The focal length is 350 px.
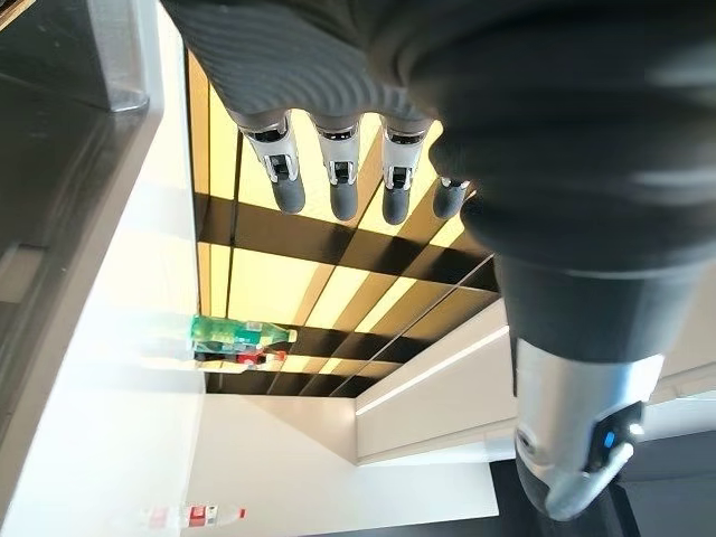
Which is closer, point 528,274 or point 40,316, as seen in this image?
point 528,274

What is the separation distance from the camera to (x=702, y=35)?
1.60 inches

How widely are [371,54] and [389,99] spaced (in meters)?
0.026

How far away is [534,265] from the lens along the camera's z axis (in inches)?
2.57

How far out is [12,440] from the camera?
20.3 centimetres

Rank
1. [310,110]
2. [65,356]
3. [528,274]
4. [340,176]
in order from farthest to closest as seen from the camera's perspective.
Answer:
[65,356] > [340,176] > [310,110] > [528,274]

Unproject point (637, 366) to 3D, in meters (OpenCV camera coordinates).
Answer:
(0.053, 0.015, 0.068)

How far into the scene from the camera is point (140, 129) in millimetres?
361

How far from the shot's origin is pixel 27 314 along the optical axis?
0.240m

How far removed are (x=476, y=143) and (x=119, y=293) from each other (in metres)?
0.366

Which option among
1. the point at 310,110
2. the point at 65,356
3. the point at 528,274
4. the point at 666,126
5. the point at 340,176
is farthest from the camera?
the point at 65,356

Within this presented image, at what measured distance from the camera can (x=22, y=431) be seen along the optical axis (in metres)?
0.207

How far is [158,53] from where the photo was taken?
0.336 meters

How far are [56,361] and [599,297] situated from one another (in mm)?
303

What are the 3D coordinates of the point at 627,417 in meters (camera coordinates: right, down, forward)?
(0.056, 0.028, 0.075)

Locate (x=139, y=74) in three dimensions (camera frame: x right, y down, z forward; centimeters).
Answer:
(-22.3, -21.2, 34.4)

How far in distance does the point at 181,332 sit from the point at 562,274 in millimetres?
798

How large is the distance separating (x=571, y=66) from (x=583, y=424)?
2.80 inches

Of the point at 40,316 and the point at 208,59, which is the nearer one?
the point at 208,59

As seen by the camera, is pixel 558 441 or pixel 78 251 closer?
pixel 558 441

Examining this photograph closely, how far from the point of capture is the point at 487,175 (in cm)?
6.3

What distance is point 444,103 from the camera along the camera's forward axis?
6.1cm

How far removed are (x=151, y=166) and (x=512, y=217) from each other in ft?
1.373
